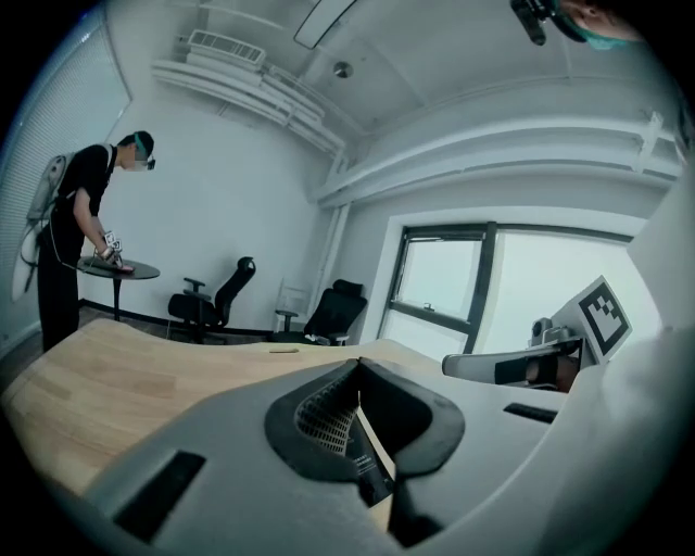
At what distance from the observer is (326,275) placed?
203.5cm

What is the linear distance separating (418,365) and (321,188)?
2075 millimetres

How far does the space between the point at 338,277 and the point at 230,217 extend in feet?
5.038

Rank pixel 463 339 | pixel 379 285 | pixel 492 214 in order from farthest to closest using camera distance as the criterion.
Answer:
pixel 379 285, pixel 463 339, pixel 492 214

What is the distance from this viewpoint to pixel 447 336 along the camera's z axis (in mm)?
1304

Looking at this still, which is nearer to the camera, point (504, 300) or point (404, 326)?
point (504, 300)

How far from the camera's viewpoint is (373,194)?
1785 millimetres

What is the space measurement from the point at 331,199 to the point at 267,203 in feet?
2.772

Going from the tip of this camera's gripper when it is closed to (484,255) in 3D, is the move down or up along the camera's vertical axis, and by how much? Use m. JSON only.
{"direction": "up", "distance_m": 0.237}

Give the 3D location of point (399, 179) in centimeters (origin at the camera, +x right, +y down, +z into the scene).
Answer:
(41.5, -87.7, 131.3)

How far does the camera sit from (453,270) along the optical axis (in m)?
1.400

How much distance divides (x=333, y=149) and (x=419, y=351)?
2.704 m

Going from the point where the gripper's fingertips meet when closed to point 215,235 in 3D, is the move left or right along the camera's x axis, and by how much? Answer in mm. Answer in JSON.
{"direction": "left", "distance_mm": 1563}

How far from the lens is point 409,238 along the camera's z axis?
1.784m

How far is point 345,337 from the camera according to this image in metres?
1.204

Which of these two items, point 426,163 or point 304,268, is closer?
point 426,163

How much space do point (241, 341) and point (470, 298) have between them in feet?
8.085

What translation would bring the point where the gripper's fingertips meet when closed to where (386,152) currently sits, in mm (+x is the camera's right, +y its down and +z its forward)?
(263, -1072, 1024)

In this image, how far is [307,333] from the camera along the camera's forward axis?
1.547 m

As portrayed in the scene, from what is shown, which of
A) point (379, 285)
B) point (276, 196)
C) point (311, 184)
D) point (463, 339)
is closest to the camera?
point (463, 339)

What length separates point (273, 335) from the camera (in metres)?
1.263

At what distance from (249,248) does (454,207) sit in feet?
7.243

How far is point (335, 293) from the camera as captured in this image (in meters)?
1.782

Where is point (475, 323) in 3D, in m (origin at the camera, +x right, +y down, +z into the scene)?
(0.974, 0.360, 1.111)

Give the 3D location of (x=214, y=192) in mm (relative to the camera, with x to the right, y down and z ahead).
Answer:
(-1572, -973, 1428)

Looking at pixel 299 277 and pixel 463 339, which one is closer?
pixel 463 339

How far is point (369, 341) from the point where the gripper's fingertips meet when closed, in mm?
1775
